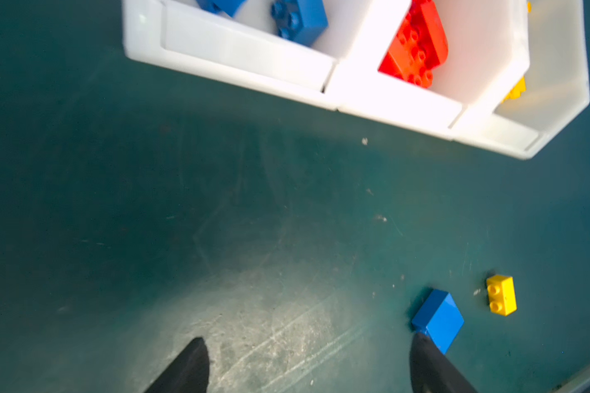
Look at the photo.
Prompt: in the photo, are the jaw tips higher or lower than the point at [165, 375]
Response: higher

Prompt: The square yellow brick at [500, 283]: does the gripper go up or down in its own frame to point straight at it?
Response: down

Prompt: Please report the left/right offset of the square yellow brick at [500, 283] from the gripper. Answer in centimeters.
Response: 19.2 cm right

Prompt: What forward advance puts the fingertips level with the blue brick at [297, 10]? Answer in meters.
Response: roughly 0.135 m

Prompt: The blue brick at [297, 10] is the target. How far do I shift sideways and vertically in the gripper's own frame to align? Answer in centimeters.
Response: 0.5 cm left, 9.6 cm up

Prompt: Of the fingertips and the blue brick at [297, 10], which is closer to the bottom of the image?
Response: the fingertips

